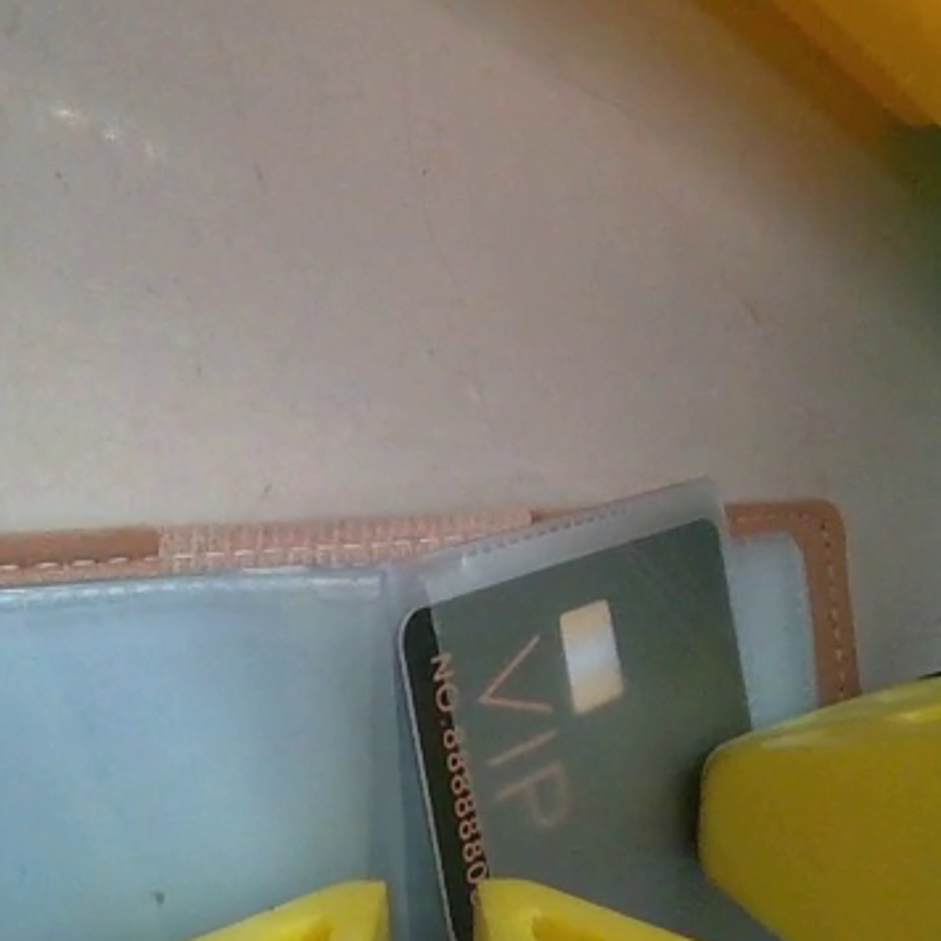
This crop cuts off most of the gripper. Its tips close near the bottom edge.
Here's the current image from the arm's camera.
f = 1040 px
Operator: Where is the card at (585, 707) left-right relative to the gripper fingers, and how far in inches? Reply in plain English.
Robot: I need to move sideways to line up with the card at (585, 707), and the move is 0.7 inches to the right.
Operator: Suppose you drive the end effector forward by 2 inches. Would you still come up short of the card at (585, 707)?
Robot: No
